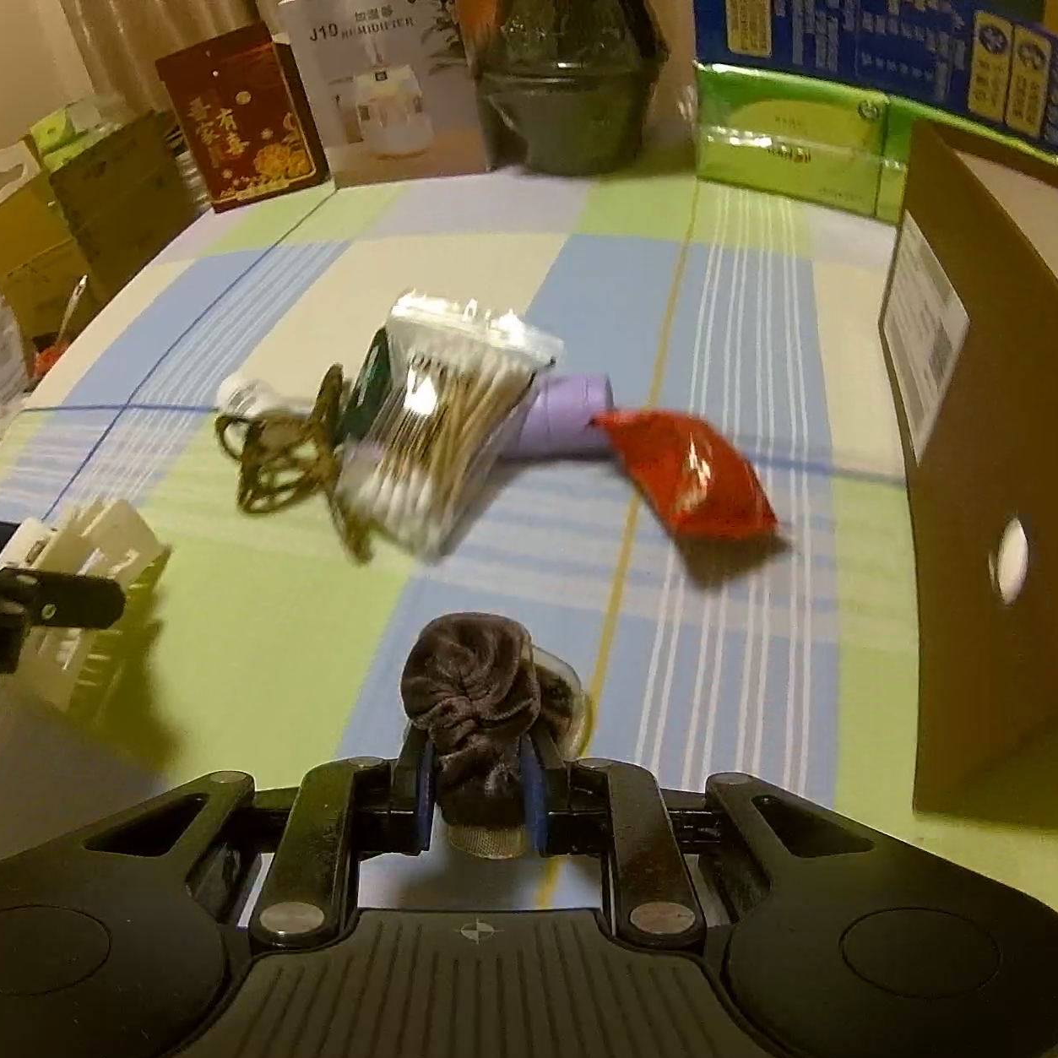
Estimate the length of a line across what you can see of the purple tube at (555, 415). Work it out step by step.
True size: about 3.1 cm
Edge pixels: (554, 375), (558, 459)
Apparent size = sqrt((558 - 554)^2 + (459 - 375)^2) = 84 px
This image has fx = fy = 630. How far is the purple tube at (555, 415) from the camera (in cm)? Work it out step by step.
Distance from the camera = focal length * true size / apparent size = 630 * 3.1 / 84 = 23.2 cm
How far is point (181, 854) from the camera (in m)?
0.07
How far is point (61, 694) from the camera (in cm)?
18.1
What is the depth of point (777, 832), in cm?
7.5
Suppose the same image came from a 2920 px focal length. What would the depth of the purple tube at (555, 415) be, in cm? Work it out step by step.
Distance from the camera = focal length * true size / apparent size = 2920 * 3.1 / 84 = 107.8 cm
